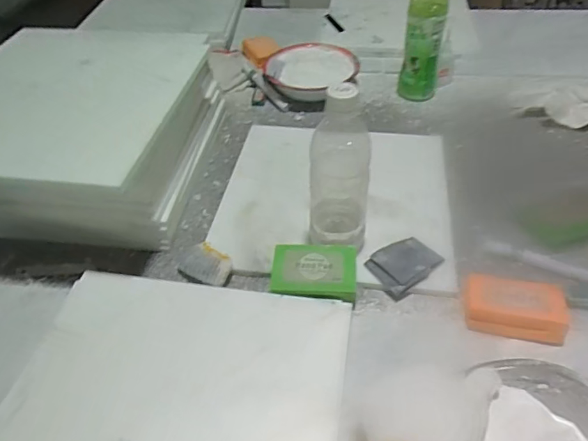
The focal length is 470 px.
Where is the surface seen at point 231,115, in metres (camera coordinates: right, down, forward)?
(-0.107, -0.179, 0.806)

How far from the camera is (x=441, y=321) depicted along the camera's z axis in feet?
1.645

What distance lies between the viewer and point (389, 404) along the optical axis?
0.369m

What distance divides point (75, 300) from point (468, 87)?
0.705 m

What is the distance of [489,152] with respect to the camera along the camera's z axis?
70.4cm

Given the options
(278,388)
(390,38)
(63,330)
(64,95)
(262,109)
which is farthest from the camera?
(390,38)

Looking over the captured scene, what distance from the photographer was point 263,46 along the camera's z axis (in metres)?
0.889

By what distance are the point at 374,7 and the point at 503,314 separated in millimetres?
788

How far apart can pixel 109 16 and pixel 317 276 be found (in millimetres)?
753

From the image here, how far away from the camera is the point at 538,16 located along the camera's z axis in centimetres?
100.4

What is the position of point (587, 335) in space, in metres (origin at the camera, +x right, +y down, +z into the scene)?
(0.293, 0.115, 0.475)

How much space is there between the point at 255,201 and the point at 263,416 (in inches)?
12.18

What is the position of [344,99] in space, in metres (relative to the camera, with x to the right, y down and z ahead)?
(0.047, -0.112, 0.438)

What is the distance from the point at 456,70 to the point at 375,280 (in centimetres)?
51.4

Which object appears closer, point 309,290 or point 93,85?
point 309,290

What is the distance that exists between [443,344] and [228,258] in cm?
25.4

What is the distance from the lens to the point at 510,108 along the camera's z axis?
0.771m

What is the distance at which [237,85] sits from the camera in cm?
87.9

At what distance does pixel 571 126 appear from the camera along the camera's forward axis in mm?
735

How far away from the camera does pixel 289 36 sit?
955 millimetres

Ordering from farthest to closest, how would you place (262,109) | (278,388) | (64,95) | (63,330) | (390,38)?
1. (390,38)
2. (262,109)
3. (64,95)
4. (63,330)
5. (278,388)

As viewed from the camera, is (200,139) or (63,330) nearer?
(63,330)

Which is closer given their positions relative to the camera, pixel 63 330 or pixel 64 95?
pixel 63 330
